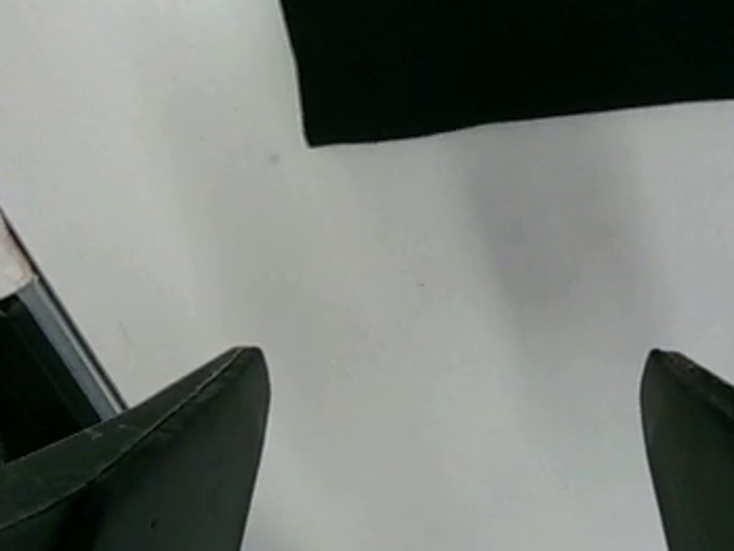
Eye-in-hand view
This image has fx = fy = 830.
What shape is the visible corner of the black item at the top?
It is close to a right angle, with slightly wavy edges.

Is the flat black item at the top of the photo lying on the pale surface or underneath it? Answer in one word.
On

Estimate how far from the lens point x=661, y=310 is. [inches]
The camera is 10.6 inches from point x=661, y=310.

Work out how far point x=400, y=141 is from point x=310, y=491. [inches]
It's about 5.9 inches.

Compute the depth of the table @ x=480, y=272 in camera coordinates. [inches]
About 10.6 inches.

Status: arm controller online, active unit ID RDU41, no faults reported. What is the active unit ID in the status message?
RDU41

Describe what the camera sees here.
The view is mostly a plain, pale grey-white surface with a few faint marks and soft shadows. A flat black item reaches in from the top, and two dark gripper fingers show at the bottom corners. At the left, past the edge of the surface, there is a grey strip and something dark.

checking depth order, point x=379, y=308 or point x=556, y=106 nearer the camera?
That would be point x=556, y=106.

